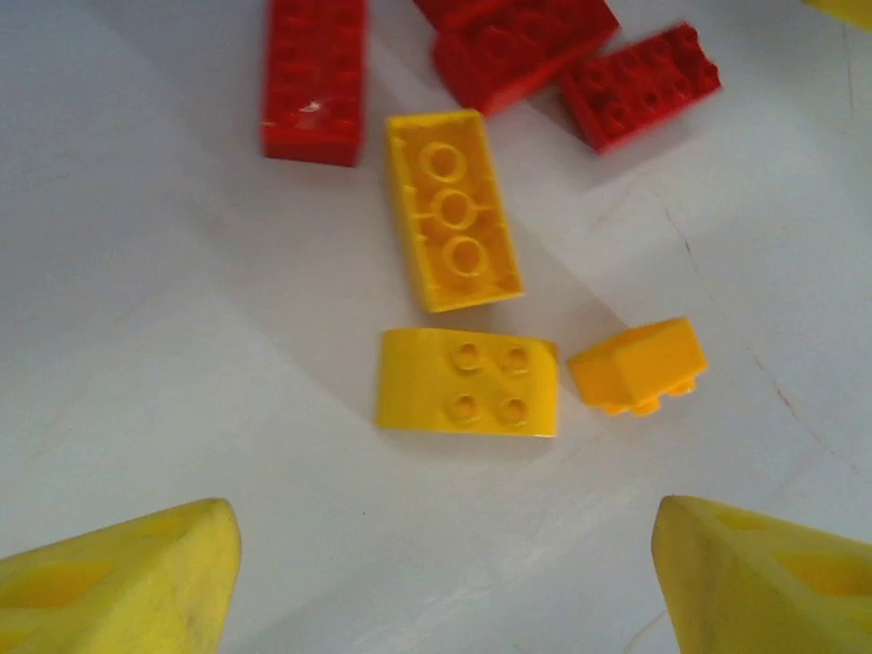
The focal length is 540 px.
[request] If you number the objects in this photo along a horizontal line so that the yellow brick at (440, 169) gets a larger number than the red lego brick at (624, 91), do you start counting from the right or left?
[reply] Right
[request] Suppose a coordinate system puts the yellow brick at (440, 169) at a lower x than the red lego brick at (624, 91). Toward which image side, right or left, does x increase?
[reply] Right
